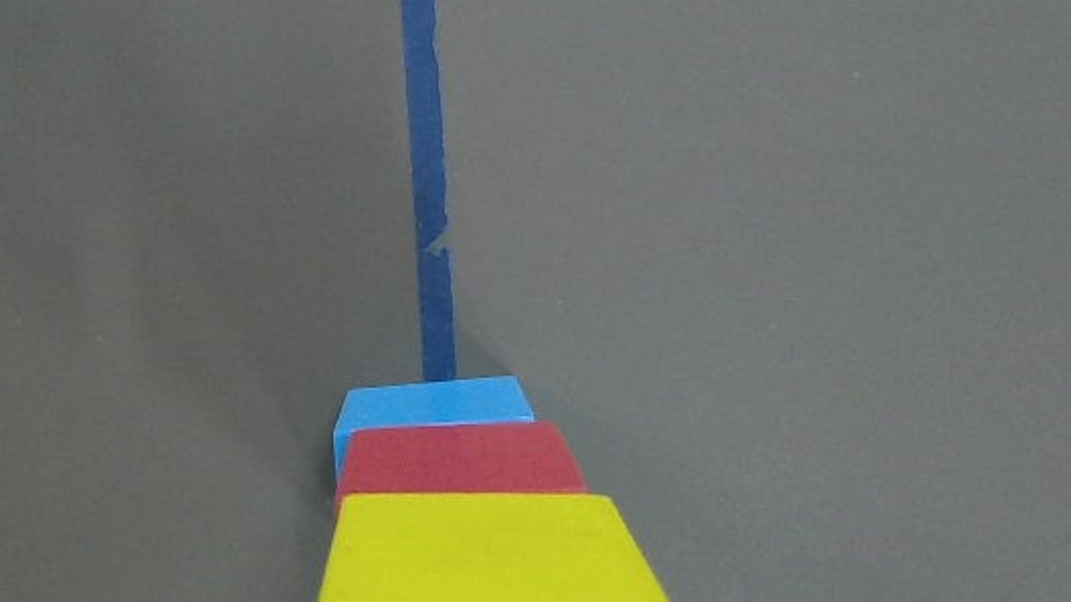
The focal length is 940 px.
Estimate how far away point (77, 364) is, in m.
0.28
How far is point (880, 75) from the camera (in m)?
0.27
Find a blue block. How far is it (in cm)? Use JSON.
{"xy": [465, 400], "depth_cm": 25.2}
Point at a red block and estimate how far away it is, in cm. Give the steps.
Position in the image: (494, 457)
Opposite edges: (344, 468), (570, 455)
Size in the image = √((570 − 344)² + (468 − 455)²) = 226 px
Real size ≈ 5.0 cm
Depth = focal length × real size / size in the image = 940 × 5.0 / 226 = 20.8 cm
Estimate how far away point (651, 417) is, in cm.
28.0
